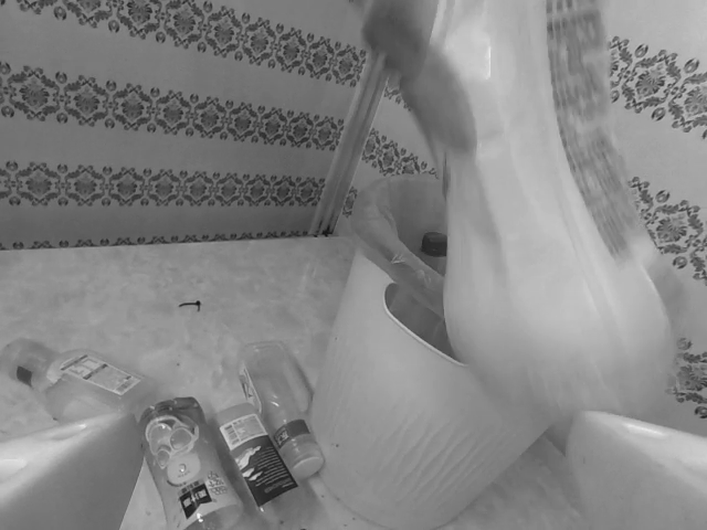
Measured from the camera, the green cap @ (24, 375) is 42.7 cm away.
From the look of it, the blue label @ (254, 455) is 41.0 cm from the camera.
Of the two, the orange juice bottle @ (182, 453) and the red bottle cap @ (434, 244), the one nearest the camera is the orange juice bottle.
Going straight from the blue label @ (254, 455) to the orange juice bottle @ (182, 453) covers 6.5 cm.
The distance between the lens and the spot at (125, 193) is 71.8 cm.
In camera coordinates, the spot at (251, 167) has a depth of 82.6 cm.
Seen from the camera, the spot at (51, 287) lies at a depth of 57.2 cm.
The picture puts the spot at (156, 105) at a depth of 66.4 cm.
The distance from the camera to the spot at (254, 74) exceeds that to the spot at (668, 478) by 65.7 cm.
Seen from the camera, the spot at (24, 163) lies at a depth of 61.1 cm.
